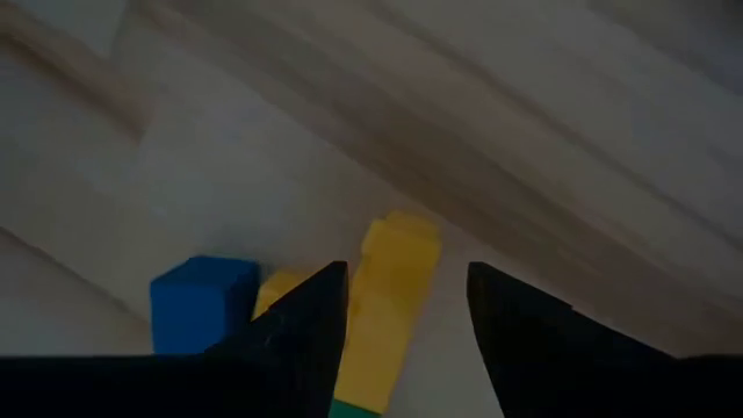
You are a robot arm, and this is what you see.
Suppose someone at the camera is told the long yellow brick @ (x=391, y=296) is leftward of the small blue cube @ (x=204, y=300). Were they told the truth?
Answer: no
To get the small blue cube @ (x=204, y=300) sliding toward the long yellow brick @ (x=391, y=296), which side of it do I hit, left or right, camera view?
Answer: left
